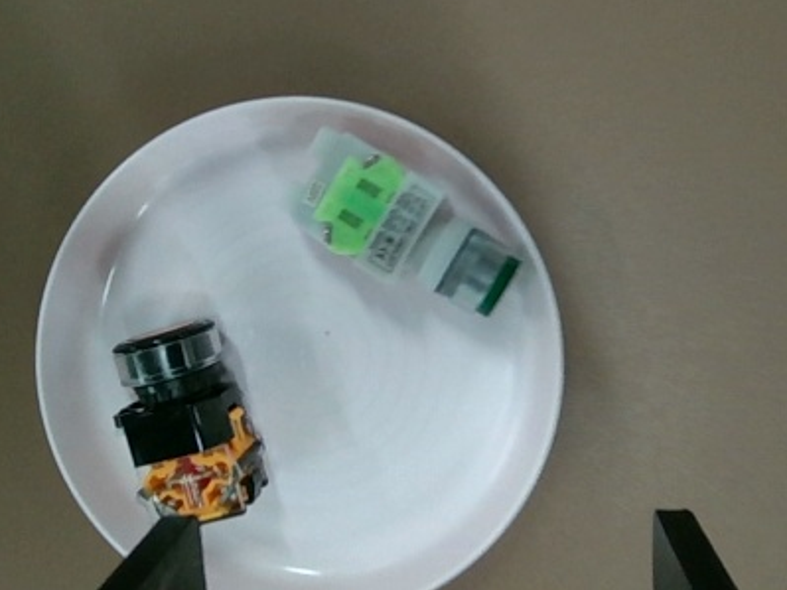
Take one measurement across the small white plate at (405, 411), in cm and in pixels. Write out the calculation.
Actual size: about 18.4 cm
Edge pixels: (77, 217), (524, 499)
Apparent size = sqrt((524 - 77)^2 + (499 - 217)^2) = 529 px
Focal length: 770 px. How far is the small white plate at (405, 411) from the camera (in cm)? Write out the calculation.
Distance from the camera = focal length * actual size / apparent size = 770 * 18.4 / 529 = 26.8 cm
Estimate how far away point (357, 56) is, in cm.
28.0
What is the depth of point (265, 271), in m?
0.280
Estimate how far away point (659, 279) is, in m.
0.280
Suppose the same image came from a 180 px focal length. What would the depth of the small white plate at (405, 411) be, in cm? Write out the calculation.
Distance from the camera = focal length * actual size / apparent size = 180 * 18.4 / 529 = 6.3 cm
